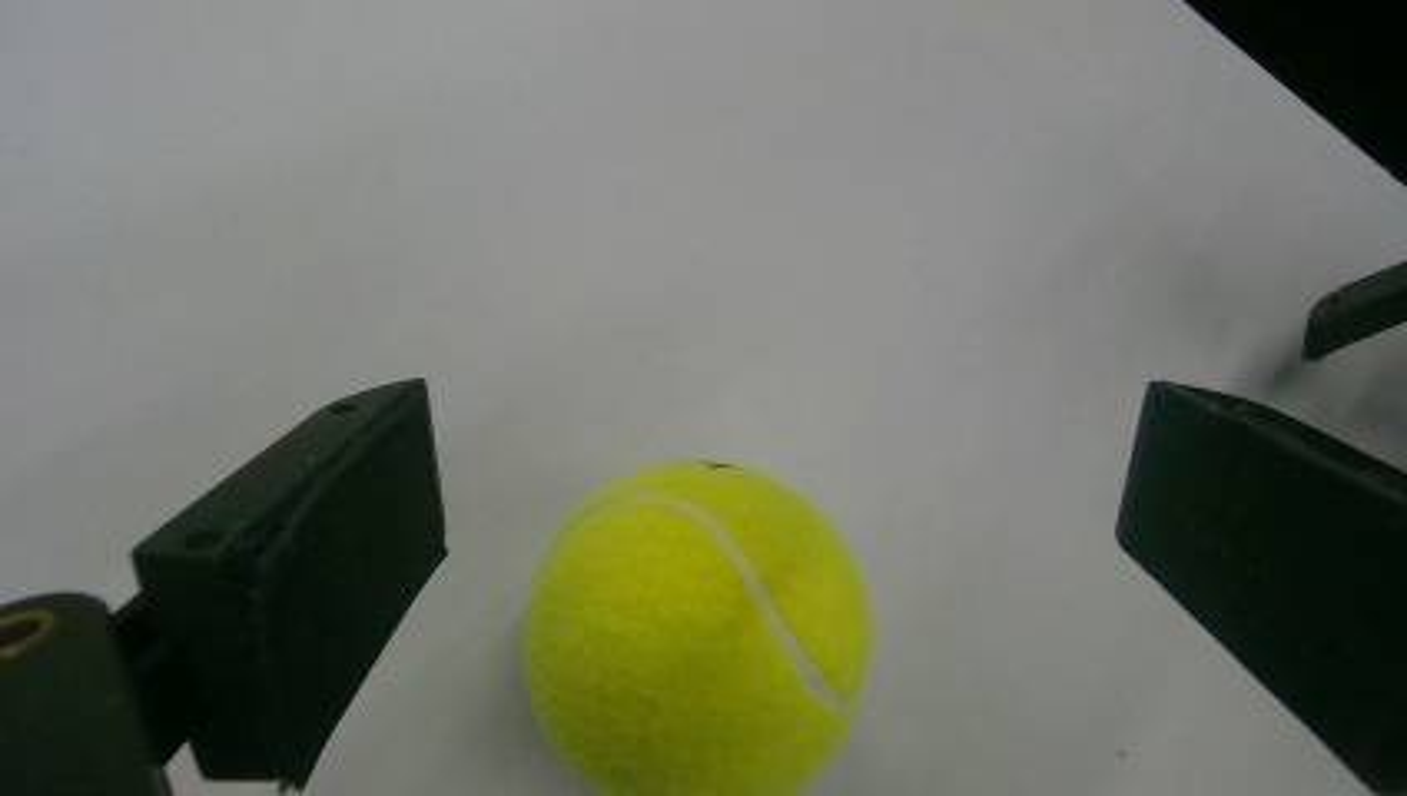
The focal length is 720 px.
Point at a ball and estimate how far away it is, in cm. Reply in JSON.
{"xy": [698, 631], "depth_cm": 11.3}
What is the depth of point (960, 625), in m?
0.197
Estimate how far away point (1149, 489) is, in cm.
9.2
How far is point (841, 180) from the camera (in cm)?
25.3
